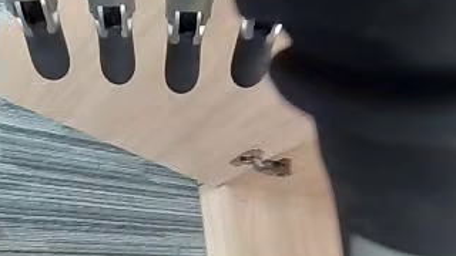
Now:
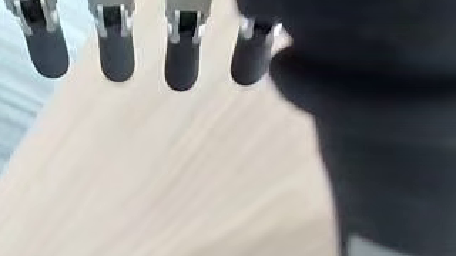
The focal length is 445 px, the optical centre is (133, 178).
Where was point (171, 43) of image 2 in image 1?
on the gripper
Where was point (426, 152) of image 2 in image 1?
on the gripper
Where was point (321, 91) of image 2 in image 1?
on the gripper
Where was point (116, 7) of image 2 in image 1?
on the gripper
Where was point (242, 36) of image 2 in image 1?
on the gripper
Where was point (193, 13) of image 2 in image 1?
on the gripper
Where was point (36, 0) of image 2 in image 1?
on the gripper
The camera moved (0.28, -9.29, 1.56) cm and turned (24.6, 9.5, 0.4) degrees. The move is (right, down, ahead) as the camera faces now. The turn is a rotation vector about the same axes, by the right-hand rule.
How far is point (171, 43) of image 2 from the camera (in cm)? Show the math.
Same point in image 1: it moves with the camera, so can't triangulate
Estimated depth ≈ 17.3 cm
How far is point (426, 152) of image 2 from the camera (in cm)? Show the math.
Same point in image 1: it moves with the camera, so can't triangulate
Estimated depth ≈ 5.4 cm
